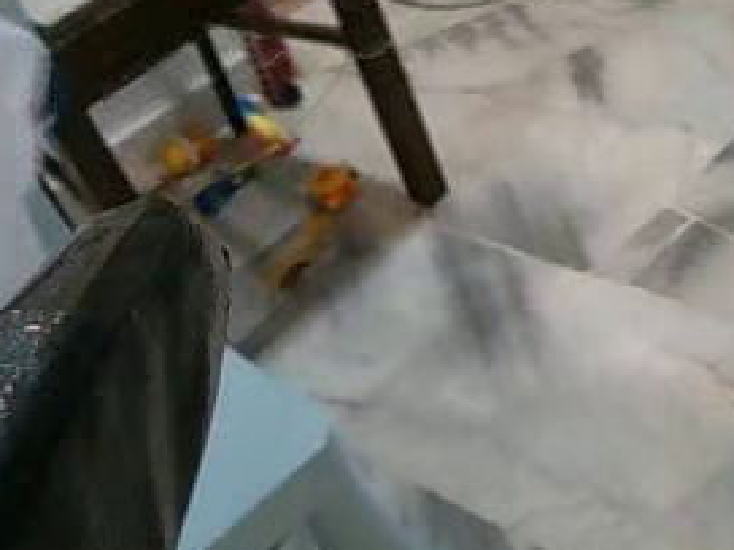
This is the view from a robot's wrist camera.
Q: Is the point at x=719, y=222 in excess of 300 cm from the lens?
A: Nope
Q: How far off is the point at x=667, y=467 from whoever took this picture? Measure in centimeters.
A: 97.8
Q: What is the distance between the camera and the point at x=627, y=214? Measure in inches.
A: 49.1
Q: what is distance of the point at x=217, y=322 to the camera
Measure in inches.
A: 4.1
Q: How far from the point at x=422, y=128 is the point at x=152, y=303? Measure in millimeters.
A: 1262
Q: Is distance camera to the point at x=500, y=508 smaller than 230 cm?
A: Yep
